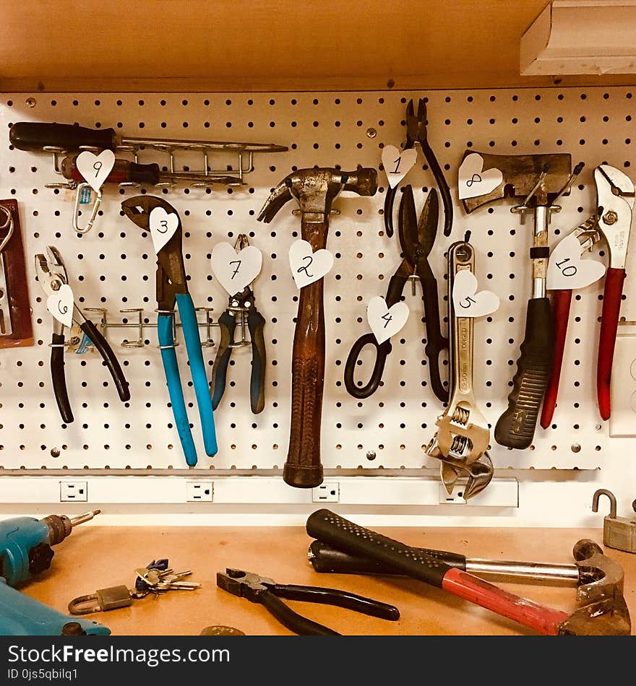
Depth reading at the blue handled pliers at [188, 325] in inches? A rough figure will do. Reply in plain English.
Answer:
It's roughly 40 in from the lens.
What's the distance to the black rubber handle at [366, 565] from the camera position in inches? A rough figure will do. Reply in plain English.
Answer:
The black rubber handle at [366, 565] sits about 38 in away.
how far between the wooden hammer handle at [308, 378] and the blue handled pliers at [188, 325]
(in inches) A rough figure will do. Reply in plain English.
Answer:
Somewhere around 6 in.
